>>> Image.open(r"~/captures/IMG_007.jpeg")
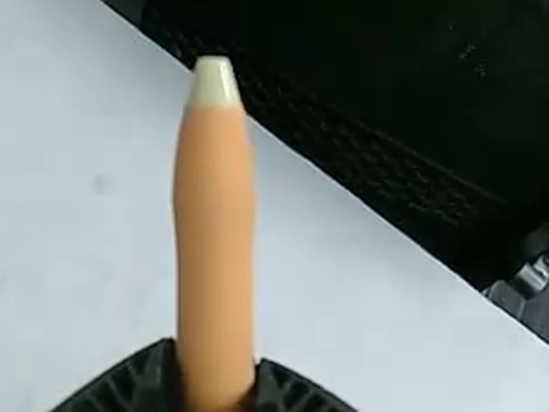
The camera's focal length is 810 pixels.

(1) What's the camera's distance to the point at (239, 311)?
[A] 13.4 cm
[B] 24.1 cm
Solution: [A]
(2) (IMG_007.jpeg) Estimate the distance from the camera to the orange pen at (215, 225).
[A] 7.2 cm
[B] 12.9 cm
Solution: [B]
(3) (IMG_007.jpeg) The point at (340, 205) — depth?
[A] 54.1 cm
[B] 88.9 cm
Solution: [A]
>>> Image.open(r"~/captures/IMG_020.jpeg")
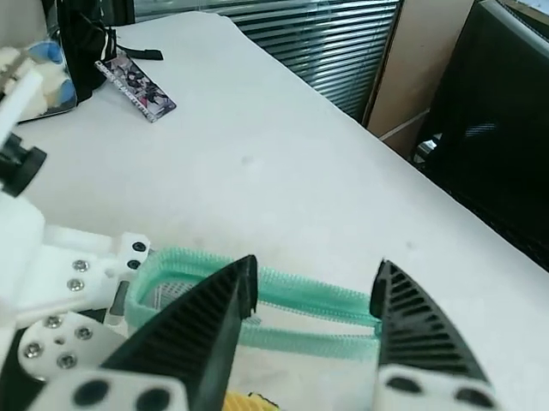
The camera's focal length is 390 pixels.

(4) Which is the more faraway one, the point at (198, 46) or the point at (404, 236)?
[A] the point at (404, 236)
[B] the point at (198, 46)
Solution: [B]
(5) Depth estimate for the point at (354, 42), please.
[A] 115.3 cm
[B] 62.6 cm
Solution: [A]
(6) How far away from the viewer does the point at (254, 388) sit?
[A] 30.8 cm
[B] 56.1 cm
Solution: [A]
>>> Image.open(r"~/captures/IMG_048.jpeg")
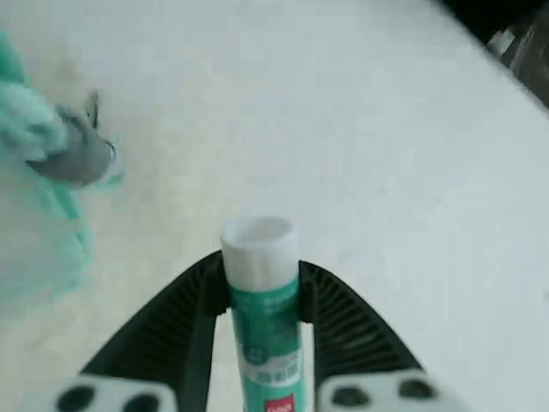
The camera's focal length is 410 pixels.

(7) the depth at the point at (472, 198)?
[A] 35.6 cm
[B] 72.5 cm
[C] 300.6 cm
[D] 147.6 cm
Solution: [A]
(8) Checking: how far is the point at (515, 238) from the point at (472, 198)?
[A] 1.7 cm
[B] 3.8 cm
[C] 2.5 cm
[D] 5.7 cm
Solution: [D]
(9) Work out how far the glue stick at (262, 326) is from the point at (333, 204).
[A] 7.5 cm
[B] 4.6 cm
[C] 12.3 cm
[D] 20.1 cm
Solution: [D]
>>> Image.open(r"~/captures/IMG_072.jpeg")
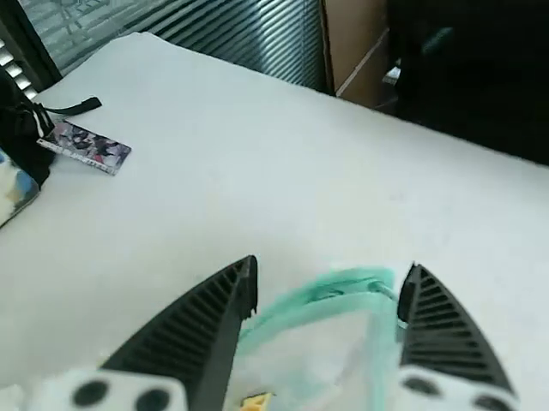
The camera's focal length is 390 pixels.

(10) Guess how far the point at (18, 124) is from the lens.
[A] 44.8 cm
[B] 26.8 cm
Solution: [A]
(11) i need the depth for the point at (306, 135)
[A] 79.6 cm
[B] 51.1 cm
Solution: [B]
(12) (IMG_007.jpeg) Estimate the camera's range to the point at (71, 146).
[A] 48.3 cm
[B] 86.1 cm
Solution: [A]
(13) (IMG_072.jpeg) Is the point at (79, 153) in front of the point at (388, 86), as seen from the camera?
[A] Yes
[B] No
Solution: [A]
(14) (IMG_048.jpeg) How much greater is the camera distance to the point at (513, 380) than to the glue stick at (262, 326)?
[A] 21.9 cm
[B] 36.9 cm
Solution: [A]
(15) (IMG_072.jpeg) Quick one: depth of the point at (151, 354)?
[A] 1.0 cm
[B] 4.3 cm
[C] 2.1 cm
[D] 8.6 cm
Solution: [D]
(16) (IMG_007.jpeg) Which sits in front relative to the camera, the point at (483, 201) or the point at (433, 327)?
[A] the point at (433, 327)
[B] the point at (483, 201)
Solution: [A]
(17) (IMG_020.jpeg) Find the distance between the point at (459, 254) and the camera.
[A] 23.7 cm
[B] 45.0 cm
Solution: [B]
